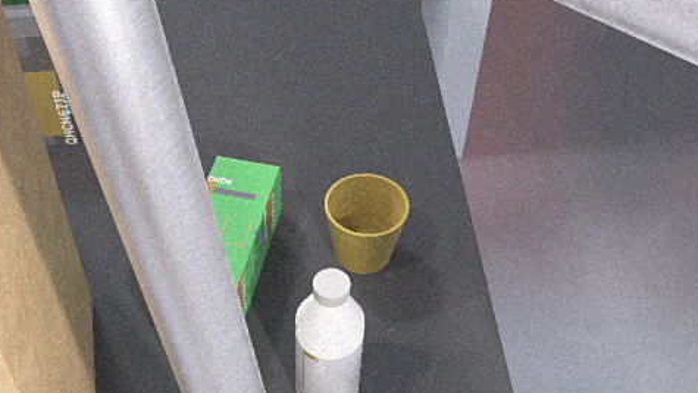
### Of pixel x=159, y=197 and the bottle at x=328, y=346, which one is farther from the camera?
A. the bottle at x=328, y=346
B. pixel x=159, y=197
A.

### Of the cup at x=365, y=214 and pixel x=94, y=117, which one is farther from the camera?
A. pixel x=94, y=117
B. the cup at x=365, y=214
B.

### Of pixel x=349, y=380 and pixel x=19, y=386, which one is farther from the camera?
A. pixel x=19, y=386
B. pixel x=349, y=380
B.

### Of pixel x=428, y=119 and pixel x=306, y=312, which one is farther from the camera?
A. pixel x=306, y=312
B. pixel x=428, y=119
B.

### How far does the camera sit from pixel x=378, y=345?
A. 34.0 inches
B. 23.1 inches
A.

